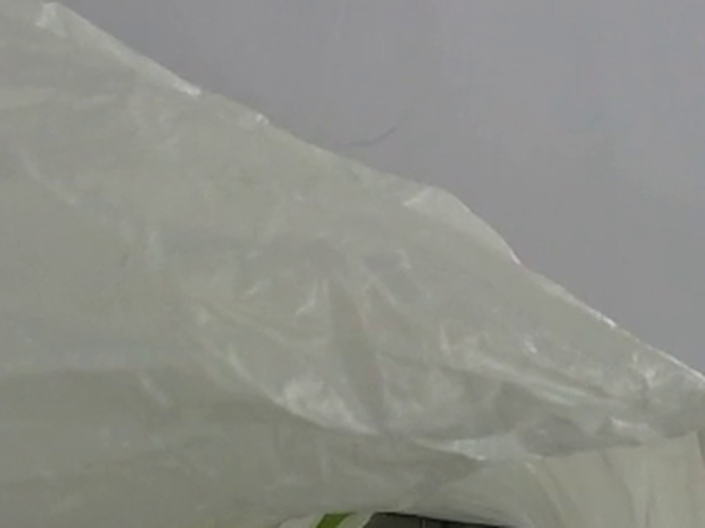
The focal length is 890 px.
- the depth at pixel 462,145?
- 0.666 meters
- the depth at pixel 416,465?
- 0.128 meters
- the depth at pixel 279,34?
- 0.615 meters
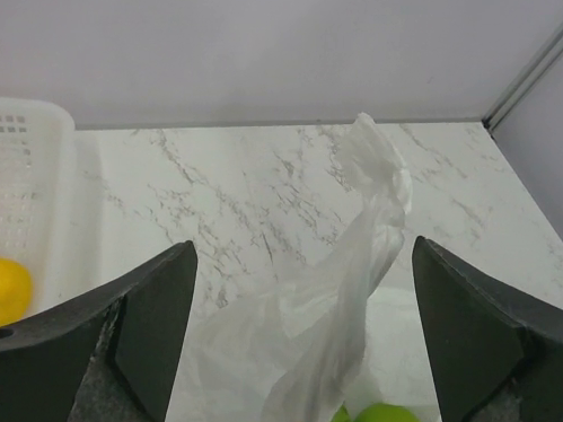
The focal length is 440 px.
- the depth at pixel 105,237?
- 0.523 meters
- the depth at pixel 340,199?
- 0.649 meters
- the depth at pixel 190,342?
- 0.472 meters
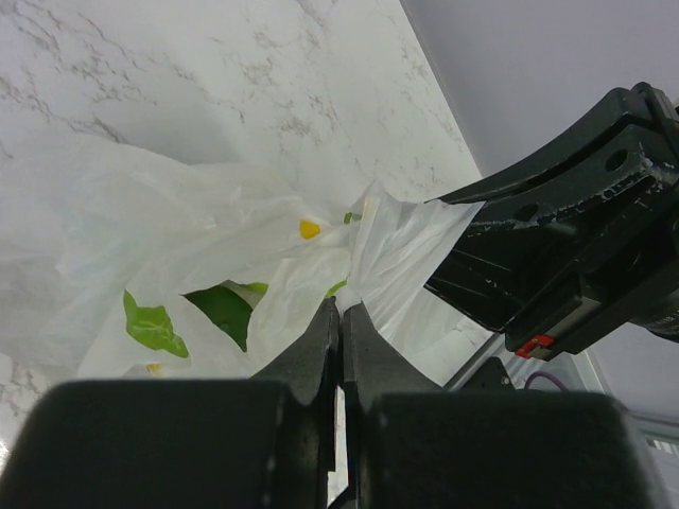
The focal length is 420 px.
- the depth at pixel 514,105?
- 0.606 meters
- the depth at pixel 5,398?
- 0.314 meters
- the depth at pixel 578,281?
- 0.154 meters
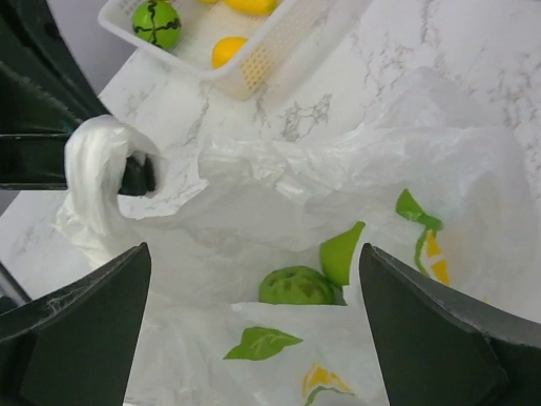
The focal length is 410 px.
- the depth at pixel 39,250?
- 0.645 meters
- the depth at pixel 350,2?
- 0.641 meters
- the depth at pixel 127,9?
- 0.705 meters
